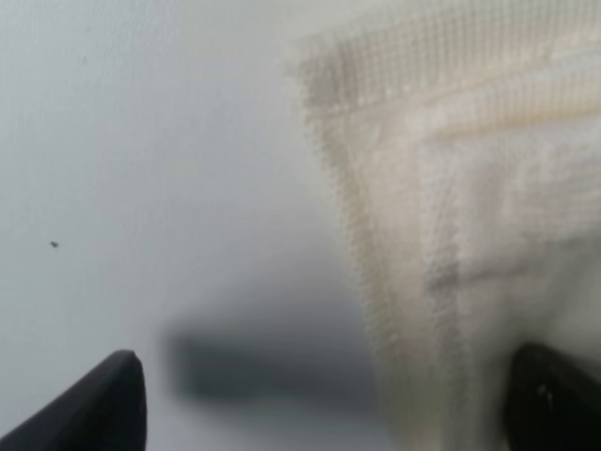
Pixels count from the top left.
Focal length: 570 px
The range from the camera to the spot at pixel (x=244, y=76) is 104 mm.
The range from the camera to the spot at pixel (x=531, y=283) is 113 mm.
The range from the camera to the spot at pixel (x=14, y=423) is 142 mm.
